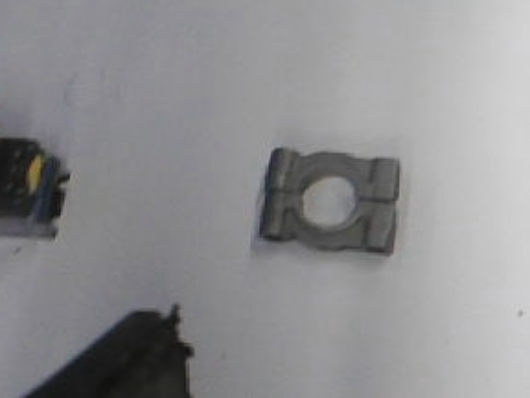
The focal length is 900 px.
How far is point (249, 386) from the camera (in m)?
0.337
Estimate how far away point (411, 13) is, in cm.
39.6
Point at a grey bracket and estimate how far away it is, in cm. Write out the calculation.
Location: (332, 203)
Edges: (265, 194), (395, 207)
Apparent size = √((395 - 265)² + (207 - 194)²) = 131 px
Physical size ≈ 5.2 cm
Depth = focal length · physical size / apparent size = 900 · 5.2 / 131 = 35.7 cm
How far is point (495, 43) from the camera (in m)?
0.386
